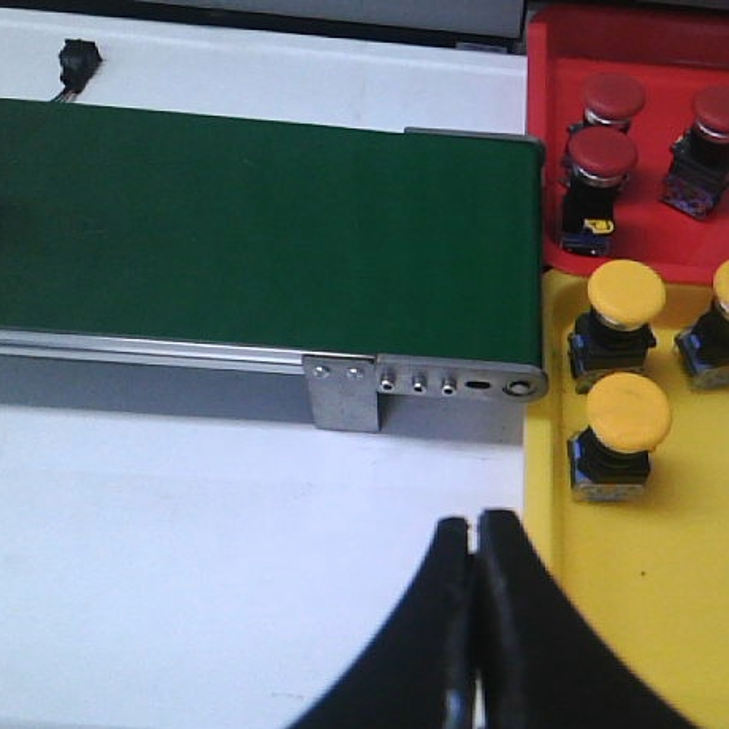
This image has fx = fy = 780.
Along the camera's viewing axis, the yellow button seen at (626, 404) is 34.0 cm out.
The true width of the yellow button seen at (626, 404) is 3.6 cm.
